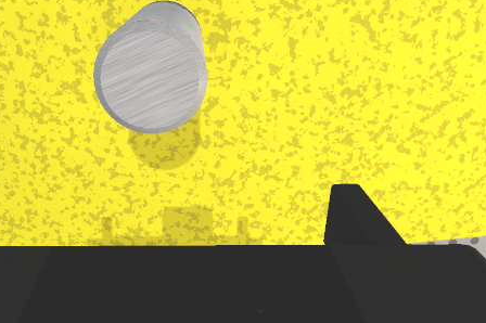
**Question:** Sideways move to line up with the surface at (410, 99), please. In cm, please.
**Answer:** right 18.1

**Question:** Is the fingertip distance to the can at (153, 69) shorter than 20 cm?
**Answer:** yes

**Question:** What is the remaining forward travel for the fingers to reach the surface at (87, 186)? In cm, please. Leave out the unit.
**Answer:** 23.4

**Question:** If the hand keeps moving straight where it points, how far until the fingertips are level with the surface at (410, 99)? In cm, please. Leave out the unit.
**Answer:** 22.8

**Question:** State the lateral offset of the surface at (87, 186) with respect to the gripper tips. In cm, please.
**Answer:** left 6.8

